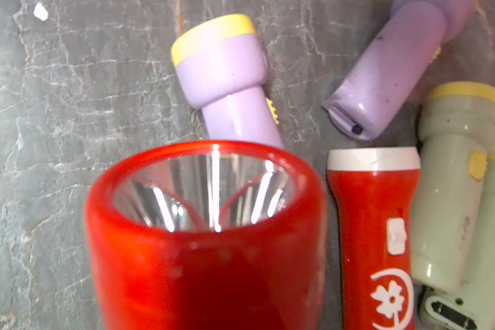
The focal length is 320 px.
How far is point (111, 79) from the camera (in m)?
0.175
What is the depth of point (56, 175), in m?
0.161
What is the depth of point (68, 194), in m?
0.162
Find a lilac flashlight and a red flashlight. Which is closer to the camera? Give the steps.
Lilac flashlight: pixel (435, 4), depth ≈ 20.1 cm
Red flashlight: pixel (373, 176), depth ≈ 16.5 cm
Compare the depths: 16.5 < 20.1
Closer: red flashlight
